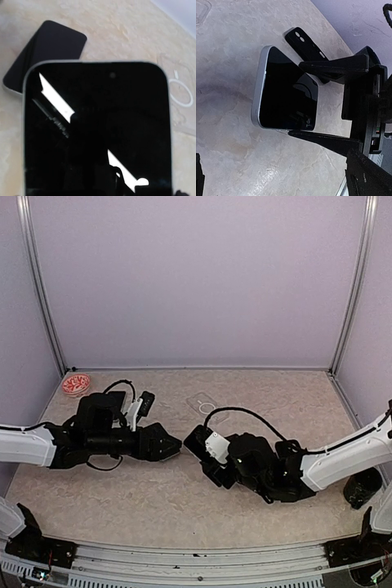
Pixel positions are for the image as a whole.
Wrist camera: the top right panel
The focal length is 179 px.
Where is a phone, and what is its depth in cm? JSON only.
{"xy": [281, 85], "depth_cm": 16.0}
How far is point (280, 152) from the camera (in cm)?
26.0
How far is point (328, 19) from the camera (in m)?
0.695
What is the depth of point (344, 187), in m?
0.292
